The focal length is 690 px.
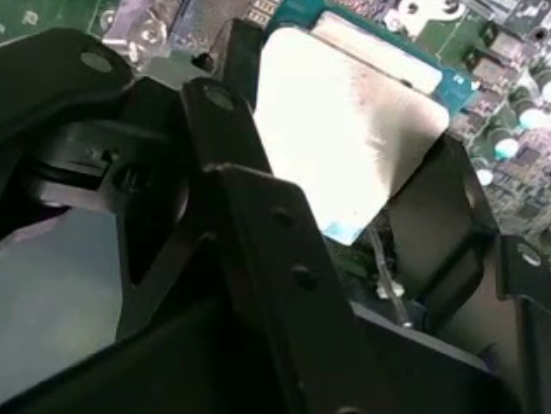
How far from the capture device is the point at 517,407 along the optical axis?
0.277ft

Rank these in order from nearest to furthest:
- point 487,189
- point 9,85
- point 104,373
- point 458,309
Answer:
point 104,373
point 9,85
point 458,309
point 487,189

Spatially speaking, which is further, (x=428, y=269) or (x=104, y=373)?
(x=428, y=269)

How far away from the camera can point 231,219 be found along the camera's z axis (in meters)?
0.09

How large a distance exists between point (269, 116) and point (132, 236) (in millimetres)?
48

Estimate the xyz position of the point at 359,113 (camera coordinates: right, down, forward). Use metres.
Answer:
(0.018, -0.020, 0.147)

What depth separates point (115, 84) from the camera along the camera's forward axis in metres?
0.11

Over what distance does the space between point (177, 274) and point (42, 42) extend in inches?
1.68

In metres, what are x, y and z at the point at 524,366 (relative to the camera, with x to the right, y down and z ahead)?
(0.032, 0.020, 0.090)

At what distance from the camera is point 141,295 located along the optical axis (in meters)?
0.10

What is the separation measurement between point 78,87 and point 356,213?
83 mm

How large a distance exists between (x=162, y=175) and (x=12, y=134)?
2.8 centimetres

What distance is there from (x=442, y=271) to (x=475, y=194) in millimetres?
17

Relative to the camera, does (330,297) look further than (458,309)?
No

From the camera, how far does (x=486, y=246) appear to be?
12.8 cm

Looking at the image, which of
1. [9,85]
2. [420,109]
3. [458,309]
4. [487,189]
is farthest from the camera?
[487,189]

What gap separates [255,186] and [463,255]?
0.06 metres

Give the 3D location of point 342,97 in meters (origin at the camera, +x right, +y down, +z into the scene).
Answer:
(0.014, -0.023, 0.145)

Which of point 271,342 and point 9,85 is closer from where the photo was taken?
point 271,342

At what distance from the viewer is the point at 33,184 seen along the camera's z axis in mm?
105

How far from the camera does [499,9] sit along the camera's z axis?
8.46 inches

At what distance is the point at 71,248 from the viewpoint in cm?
23.7

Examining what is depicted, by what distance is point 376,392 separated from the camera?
0.07 m
